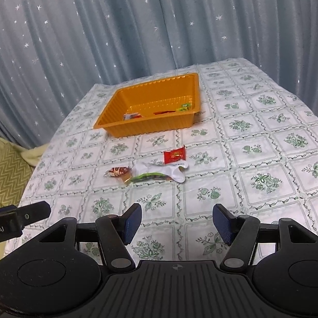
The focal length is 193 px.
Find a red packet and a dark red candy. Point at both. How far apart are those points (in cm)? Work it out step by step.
Red packet: at (175, 154), depth ≈ 38.7 cm
Dark red candy: at (118, 171), depth ≈ 38.6 cm
Offset across the image ≈ 12.3 cm
Depth offset = 38.7 - 38.6 = 0.1 cm
Total distance = sqrt(offset across the image^2 + depth offset^2) = sqrt(12.3^2 + 0.1^2) = 12.3 cm
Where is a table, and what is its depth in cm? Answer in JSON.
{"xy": [267, 147], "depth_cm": 35.6}
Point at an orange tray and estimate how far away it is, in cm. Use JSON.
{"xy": [116, 100], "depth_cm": 56.3}
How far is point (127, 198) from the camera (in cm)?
35.1
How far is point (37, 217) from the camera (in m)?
0.15
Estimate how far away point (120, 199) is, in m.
0.35
